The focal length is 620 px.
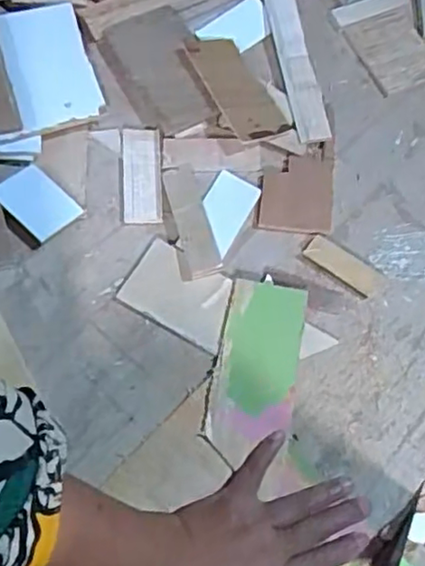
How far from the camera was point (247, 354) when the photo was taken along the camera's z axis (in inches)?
19.92

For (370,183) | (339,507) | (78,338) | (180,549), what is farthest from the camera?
(370,183)

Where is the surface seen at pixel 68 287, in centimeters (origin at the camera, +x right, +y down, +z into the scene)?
(-12.0, 0.4, 53.2)

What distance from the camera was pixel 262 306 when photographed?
519mm

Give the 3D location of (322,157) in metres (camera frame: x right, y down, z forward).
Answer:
(0.103, -0.117, 0.573)

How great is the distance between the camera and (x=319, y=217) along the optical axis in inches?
21.72

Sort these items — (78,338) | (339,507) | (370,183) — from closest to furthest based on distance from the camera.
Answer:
(339,507) → (78,338) → (370,183)

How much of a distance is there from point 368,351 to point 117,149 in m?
0.288

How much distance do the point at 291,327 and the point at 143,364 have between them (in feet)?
0.410

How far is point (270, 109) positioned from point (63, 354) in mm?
287

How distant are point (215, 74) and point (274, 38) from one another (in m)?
0.076

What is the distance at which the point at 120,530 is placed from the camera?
40.2cm

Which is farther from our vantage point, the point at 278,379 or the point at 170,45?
the point at 170,45

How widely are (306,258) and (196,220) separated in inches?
4.01

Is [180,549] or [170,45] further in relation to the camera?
[170,45]

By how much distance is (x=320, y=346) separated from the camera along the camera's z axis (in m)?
0.517

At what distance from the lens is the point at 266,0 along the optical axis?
62.1cm

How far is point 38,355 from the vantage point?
1.675ft

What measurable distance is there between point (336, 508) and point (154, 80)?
0.399 meters

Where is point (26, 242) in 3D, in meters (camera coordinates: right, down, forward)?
(-0.156, -0.034, 0.540)

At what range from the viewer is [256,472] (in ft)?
1.548

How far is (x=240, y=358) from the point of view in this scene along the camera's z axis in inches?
19.86

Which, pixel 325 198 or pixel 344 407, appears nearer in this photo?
pixel 344 407
